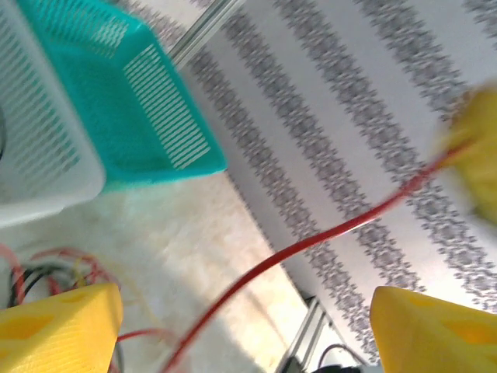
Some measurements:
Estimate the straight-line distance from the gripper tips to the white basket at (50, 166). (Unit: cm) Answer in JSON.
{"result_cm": 32.9}
